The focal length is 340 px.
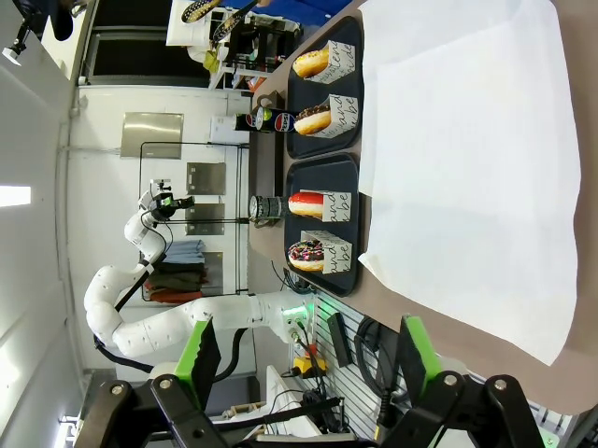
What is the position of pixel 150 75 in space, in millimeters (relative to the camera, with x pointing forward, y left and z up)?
(3766, 1923, 2013)

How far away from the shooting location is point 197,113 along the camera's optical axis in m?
4.002

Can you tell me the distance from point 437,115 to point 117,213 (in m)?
4.246

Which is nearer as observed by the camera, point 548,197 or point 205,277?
point 548,197

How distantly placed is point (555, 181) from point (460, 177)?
122 mm

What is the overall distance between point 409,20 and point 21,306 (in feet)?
11.899

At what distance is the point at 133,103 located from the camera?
3.693 meters

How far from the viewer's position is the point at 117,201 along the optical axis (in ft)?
12.508

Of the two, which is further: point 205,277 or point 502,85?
point 205,277

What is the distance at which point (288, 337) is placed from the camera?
1.113 m

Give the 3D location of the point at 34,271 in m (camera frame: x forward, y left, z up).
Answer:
(2.732, 2.760, -0.421)

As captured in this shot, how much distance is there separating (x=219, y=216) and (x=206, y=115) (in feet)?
4.338

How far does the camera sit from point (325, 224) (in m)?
0.677

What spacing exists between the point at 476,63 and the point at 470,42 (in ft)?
0.100

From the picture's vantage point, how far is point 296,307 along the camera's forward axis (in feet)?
3.615

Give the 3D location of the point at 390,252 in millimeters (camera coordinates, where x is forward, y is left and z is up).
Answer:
(454, -124, -30)

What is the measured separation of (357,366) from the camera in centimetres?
85.2

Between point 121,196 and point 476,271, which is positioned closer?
point 476,271

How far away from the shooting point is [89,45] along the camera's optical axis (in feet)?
11.069

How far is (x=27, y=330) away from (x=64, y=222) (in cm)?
149.7

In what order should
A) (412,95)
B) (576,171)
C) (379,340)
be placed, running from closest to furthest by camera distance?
(576,171) → (412,95) → (379,340)

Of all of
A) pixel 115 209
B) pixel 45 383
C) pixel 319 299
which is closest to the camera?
pixel 319 299

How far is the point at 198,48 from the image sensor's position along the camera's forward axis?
2.490 metres
